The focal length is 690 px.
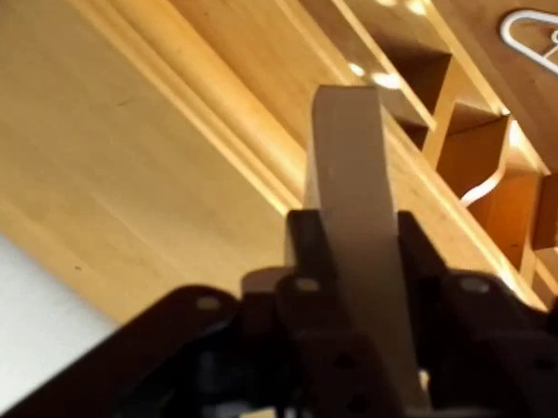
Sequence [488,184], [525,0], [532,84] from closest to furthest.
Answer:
[488,184], [525,0], [532,84]

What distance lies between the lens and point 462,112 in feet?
1.887

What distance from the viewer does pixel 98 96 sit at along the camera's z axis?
0.965 ft

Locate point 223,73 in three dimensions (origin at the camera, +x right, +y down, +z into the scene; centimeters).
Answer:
(-2.3, -5.7, 28.8)

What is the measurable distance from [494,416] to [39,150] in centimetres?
29.5

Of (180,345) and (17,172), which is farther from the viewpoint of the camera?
(17,172)

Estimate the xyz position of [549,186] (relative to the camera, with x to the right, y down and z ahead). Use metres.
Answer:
(0.225, -0.019, 0.601)

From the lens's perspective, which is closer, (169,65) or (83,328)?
(169,65)

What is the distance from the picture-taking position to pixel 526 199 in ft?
1.933

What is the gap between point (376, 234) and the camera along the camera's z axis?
15.7 centimetres

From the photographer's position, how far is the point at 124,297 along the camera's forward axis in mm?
446

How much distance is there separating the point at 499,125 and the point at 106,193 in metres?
0.346

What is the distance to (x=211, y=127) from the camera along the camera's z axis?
0.291 metres

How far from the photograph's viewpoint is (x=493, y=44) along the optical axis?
2.334 ft

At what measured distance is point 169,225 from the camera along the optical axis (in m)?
0.355

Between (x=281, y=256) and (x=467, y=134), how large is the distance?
30.0 centimetres

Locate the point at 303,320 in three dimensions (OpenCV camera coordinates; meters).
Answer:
(0.004, 0.019, 0.118)

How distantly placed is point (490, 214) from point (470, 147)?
6.2 centimetres

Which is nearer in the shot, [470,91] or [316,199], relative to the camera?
[316,199]

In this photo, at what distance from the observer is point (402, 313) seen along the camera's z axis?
0.478 feet

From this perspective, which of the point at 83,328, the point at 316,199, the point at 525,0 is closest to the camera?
the point at 316,199

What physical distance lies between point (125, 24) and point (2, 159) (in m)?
0.144

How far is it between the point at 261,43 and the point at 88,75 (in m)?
0.078
